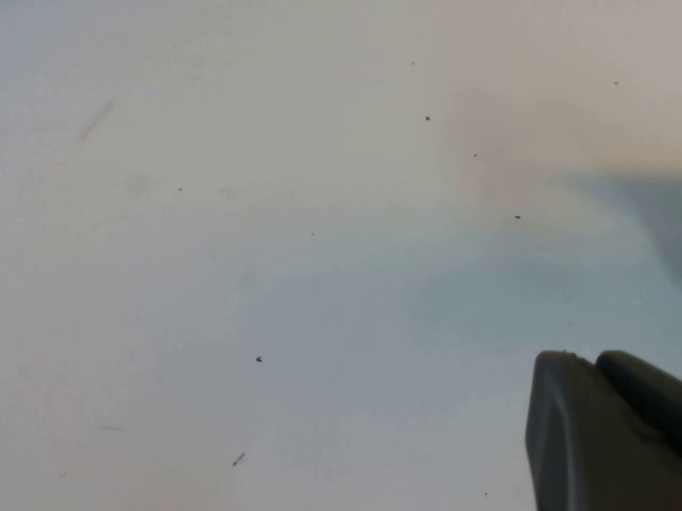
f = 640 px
At what distance from the camera does the point at column 490, row 282 appear (cm)?
Answer:
30.1 cm
What distance separates the point at column 243, row 64 from the camera (cm)?
Answer:
44.4 cm
Is the point at column 533, row 310 less than 10 cm away from where the picture was taken? (yes/no)
Answer:
No
Tell me the distance between the camera and the point at column 344, row 228. (in cm)
Answer:
33.3 cm
